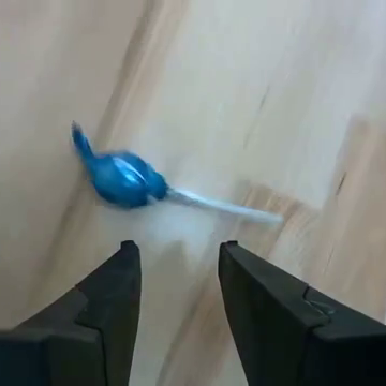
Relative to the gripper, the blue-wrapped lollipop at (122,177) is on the left.
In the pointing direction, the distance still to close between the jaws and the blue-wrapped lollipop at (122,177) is 0.02 meters.
